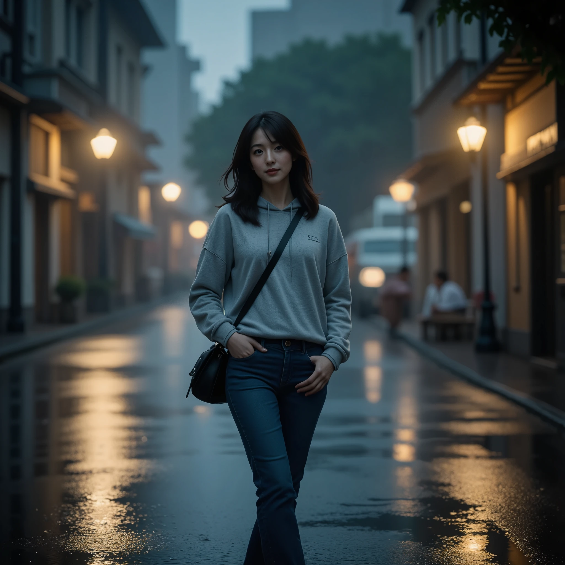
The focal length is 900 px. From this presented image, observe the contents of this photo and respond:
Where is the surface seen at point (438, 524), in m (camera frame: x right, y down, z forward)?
(0.82, 1.28, 4.77)

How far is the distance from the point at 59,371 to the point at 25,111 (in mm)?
9691

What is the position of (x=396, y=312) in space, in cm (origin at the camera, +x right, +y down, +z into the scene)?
(253, 67, 2008)

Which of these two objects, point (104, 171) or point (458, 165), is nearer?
point (458, 165)

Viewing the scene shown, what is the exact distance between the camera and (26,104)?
19281 millimetres

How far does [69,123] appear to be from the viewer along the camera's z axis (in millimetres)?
23422

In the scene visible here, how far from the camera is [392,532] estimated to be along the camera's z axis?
15.2 feet

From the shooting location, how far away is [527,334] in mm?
14133

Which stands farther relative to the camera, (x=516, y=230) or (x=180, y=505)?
(x=516, y=230)

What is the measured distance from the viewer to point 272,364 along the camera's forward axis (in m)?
3.30

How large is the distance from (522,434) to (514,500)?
7.72 ft

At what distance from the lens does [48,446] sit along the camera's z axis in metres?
7.15

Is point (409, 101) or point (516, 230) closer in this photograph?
point (516, 230)

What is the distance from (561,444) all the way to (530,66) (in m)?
7.75

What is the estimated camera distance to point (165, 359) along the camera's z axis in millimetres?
14445

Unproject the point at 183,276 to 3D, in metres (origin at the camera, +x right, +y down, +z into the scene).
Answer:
(-5.86, -0.34, 53.44)

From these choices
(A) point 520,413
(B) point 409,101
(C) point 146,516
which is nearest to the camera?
(C) point 146,516

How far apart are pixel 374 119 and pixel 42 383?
3866 cm

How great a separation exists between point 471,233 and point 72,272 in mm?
13061

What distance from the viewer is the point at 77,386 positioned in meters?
11.0

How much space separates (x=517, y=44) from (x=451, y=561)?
9598mm

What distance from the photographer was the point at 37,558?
420 centimetres

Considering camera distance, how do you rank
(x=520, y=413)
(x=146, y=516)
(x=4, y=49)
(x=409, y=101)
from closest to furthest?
(x=146, y=516), (x=520, y=413), (x=4, y=49), (x=409, y=101)
